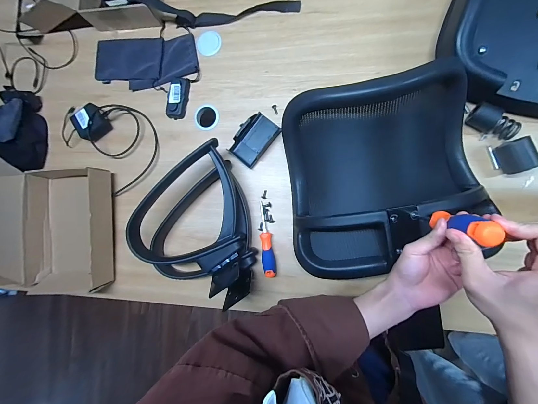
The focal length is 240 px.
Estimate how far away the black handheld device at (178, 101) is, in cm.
64.7
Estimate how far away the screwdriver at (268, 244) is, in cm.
59.6
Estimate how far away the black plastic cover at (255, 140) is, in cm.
60.7
